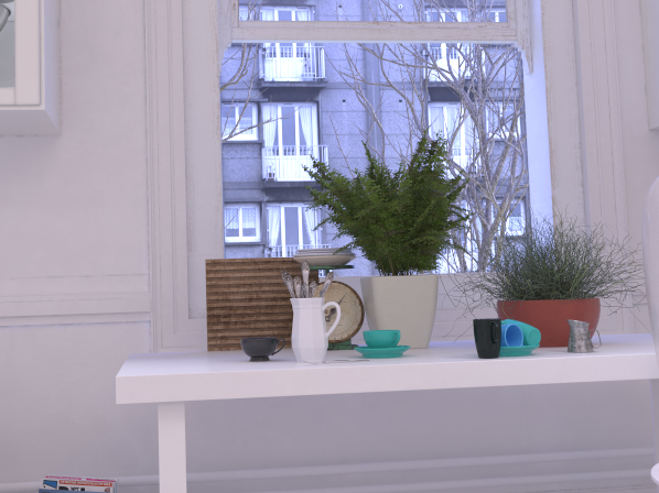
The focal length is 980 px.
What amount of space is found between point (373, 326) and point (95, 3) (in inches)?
50.2

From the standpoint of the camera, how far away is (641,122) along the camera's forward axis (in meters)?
3.08

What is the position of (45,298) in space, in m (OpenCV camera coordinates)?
(-0.80, 0.15, 2.73)

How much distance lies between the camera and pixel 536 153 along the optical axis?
3.16 meters

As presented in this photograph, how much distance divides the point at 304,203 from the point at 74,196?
355cm

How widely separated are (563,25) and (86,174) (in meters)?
1.55

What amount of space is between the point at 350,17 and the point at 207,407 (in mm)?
1296

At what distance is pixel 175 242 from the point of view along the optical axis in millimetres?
2815

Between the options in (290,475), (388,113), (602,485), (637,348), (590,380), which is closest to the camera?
(590,380)

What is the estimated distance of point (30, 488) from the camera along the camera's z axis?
2.65 metres

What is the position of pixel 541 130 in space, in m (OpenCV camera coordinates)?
(0.67, -0.37, 3.11)

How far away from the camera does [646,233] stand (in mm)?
794

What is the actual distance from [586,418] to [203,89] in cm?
152

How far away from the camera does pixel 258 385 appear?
1823 mm

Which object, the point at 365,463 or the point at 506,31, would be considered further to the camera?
the point at 506,31

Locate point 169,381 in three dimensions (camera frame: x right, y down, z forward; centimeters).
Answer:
(-29, 25, 180)

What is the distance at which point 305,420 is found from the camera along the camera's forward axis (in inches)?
112

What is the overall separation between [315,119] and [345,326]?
13.2ft

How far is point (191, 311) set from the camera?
2848mm

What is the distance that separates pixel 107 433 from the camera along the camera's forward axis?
275 cm

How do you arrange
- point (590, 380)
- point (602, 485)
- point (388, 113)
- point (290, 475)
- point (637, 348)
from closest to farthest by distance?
point (590, 380)
point (637, 348)
point (290, 475)
point (602, 485)
point (388, 113)

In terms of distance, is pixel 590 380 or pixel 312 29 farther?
pixel 312 29

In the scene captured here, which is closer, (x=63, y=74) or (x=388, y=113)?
(x=63, y=74)
